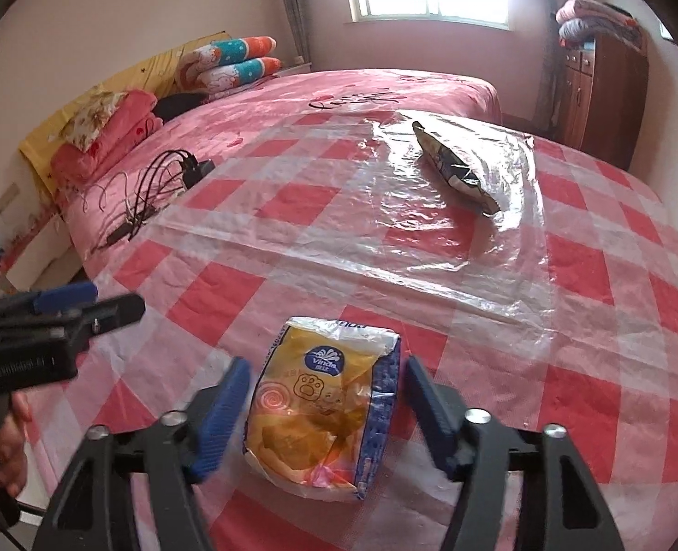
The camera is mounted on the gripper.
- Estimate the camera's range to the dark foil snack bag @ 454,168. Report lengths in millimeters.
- approx. 199 millimetres
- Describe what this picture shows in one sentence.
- A black gripper with blue pads is positioned around a yellow Vinda packet on a table with a red and white checked cover, with a dark shiny packet further back and a bed with pink bedding behind it.
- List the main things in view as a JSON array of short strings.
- ["yellow Vinda packet", "dark shiny packet", "table with red and white checked cover", "black gripper with blue pads", "black cables", "bed with pink bedding", "rolled colourful bedding", "wooden cabinet", "folded fabric on cabinet", "window", "curtains", "part of a hand"]
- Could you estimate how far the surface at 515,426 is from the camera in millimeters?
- approx. 93 millimetres
